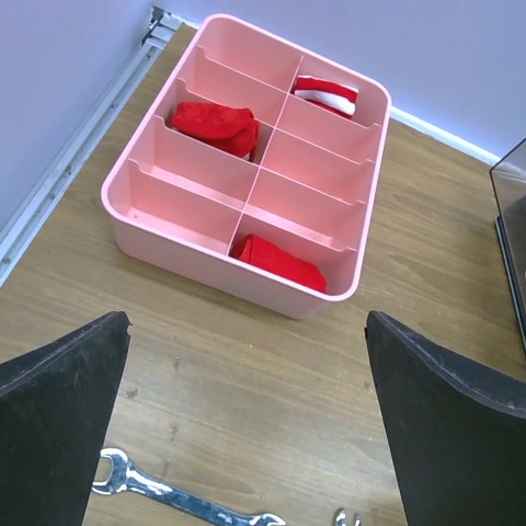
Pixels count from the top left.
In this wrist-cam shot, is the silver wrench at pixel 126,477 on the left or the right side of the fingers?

left

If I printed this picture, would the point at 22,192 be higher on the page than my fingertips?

yes

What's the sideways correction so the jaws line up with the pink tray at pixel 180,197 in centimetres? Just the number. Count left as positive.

+7

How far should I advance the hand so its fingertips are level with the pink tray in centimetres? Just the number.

23

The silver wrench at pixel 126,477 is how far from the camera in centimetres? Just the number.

34

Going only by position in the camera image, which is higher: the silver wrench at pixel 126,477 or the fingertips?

the fingertips

